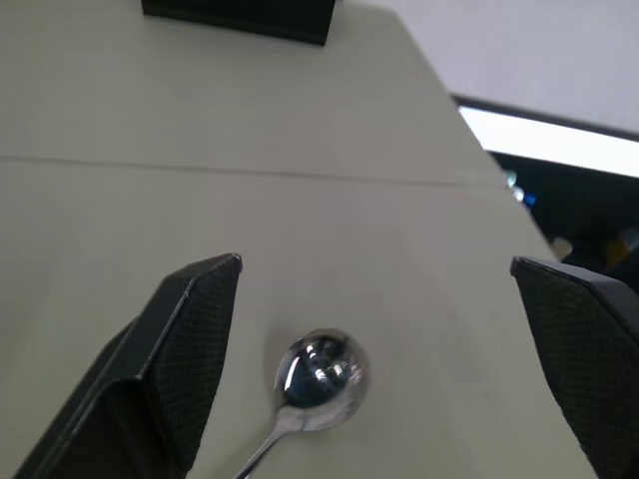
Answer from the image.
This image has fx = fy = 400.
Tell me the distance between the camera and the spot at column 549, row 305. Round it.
9 centimetres.

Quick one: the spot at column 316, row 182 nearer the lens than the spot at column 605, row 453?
Nope.

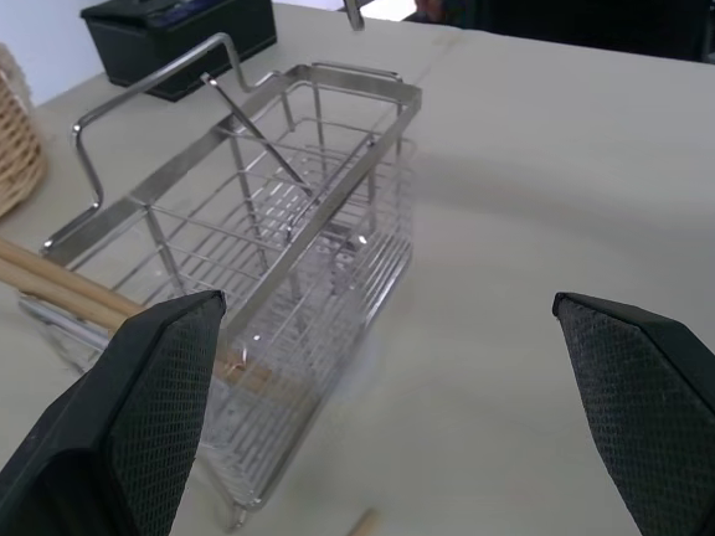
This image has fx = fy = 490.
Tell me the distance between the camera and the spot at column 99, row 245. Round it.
20 centimetres.

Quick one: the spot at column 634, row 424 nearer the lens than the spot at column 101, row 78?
Yep.

